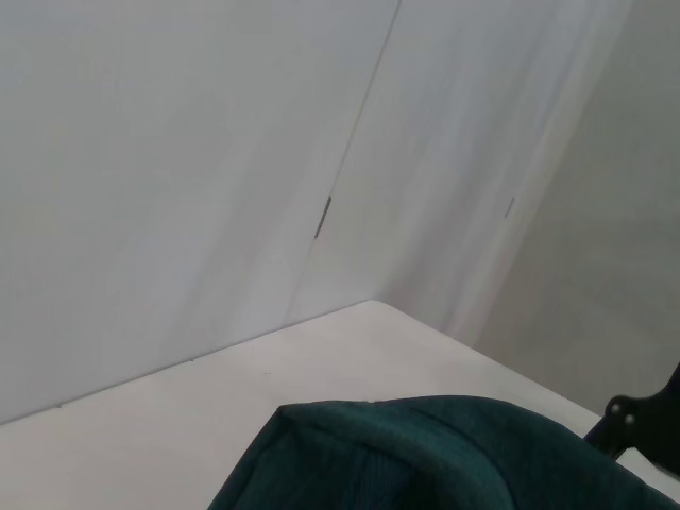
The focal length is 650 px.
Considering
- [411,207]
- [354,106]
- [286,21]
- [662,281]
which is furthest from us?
[662,281]

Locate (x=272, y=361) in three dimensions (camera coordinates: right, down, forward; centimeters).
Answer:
(-5.3, 9.1, 56.7)

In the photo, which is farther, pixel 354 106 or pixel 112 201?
pixel 354 106

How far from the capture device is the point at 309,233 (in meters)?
0.59

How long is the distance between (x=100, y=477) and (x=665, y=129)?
1419 mm

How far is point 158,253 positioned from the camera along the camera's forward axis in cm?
42.7

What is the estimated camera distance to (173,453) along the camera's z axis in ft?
1.33

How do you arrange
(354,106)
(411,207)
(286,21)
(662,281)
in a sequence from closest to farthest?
(286,21), (354,106), (411,207), (662,281)

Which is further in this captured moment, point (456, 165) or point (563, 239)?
point (563, 239)

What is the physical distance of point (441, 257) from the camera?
999 mm

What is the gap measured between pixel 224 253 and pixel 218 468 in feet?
0.52

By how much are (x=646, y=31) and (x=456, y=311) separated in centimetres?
76.2

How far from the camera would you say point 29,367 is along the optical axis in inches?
14.73

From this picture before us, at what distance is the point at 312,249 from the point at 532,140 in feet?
2.29

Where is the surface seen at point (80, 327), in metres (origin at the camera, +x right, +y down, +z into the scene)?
(-0.153, 0.042, 0.396)

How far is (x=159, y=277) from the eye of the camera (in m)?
0.44

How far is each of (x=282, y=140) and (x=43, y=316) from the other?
21.3 centimetres

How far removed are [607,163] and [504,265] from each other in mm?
326

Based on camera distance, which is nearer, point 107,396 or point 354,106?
point 107,396

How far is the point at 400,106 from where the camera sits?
2.086 feet

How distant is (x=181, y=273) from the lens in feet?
1.50

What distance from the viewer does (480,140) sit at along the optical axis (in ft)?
2.96

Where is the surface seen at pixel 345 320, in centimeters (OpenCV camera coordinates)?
(1.5, 7.0, 72.4)
